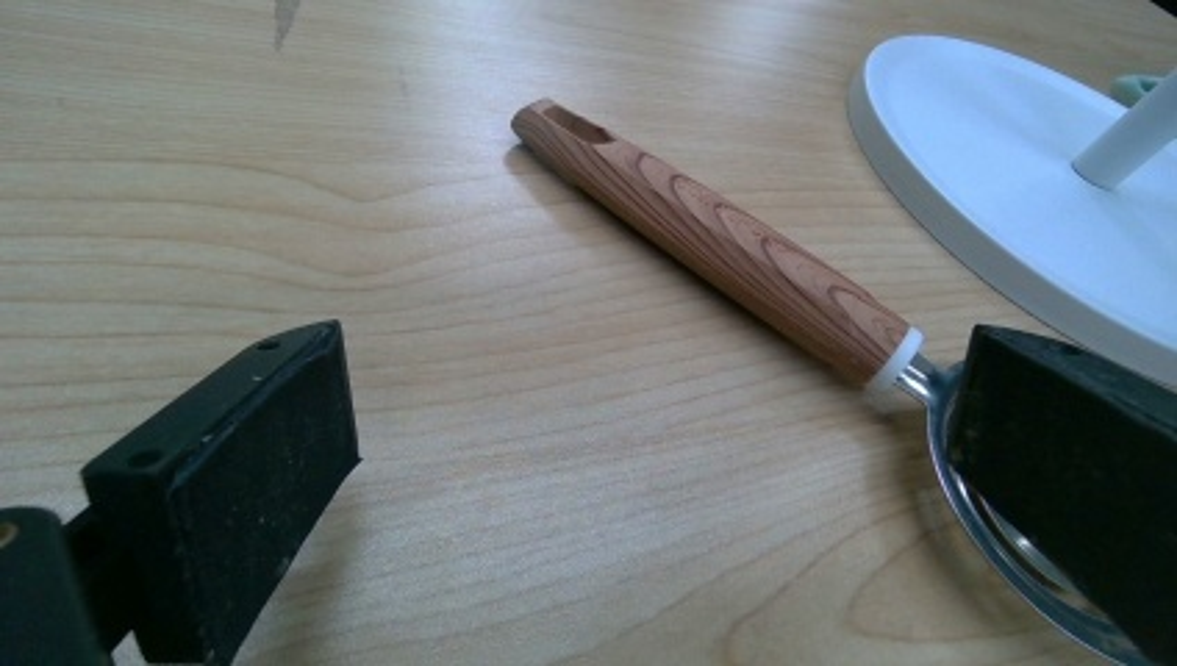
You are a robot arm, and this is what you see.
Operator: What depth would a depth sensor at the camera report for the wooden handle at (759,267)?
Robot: 0.147 m
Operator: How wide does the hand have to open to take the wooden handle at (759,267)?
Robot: 0.019 m
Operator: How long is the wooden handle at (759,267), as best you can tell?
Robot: 0.117 m
